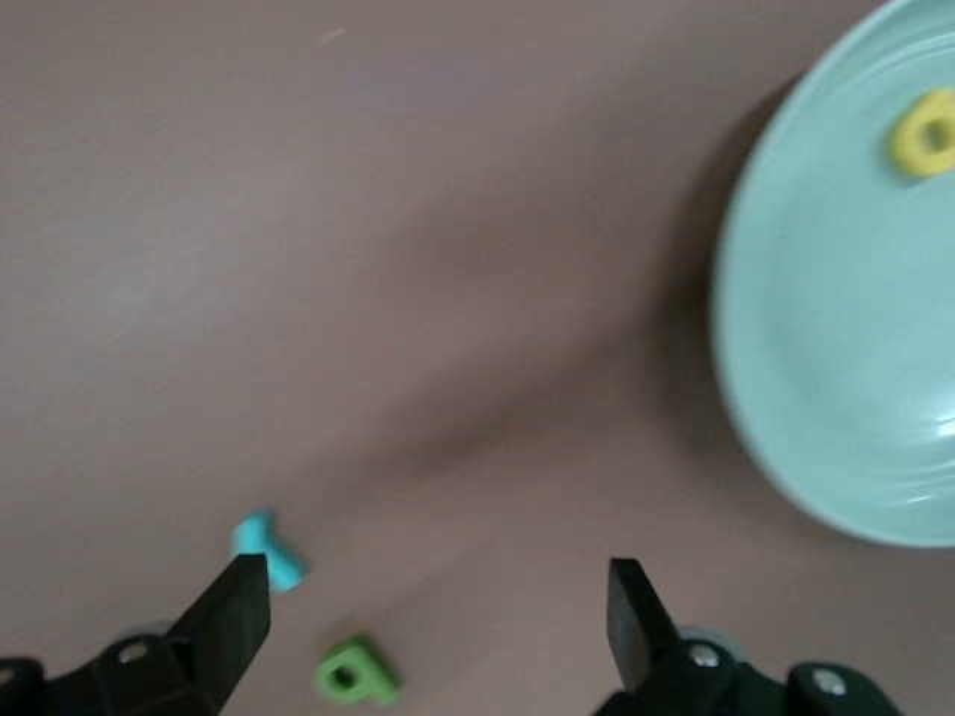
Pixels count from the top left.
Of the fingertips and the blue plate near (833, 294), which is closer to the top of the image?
The blue plate near (833, 294) is nearer the top of the image than the fingertips.
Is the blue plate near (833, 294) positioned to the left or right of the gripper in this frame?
Right, I think.
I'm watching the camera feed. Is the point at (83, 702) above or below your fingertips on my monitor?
The point at (83, 702) appears below the fingertips in the shot.
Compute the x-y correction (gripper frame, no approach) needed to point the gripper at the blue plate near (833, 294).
It's 14.1 cm right and 7.8 cm up.
